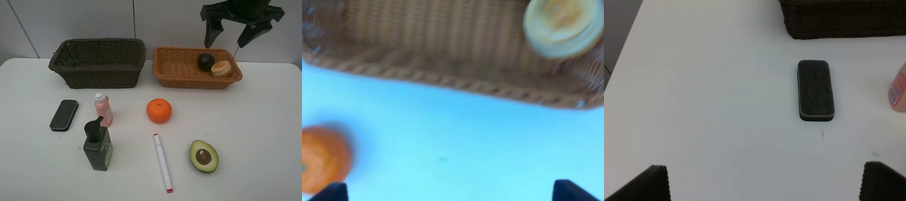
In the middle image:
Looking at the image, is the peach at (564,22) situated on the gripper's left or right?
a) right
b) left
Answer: a) right
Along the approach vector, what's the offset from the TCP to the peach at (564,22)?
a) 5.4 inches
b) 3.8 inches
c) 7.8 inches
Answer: c) 7.8 inches
